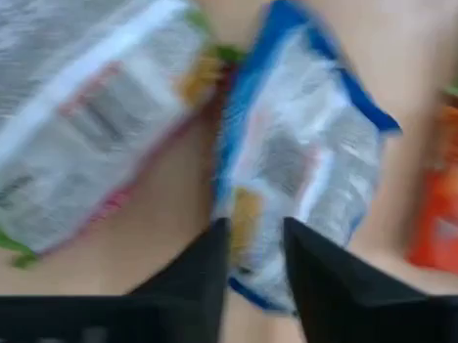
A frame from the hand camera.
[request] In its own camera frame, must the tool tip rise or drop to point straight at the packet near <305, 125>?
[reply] up
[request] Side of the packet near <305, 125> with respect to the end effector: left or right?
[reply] right
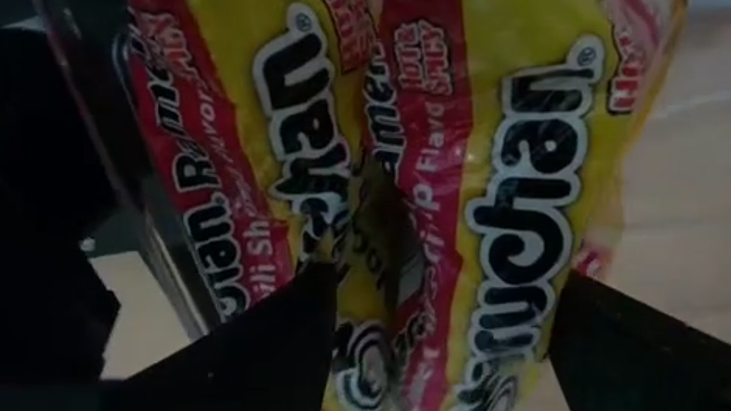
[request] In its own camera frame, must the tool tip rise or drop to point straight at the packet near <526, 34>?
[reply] up
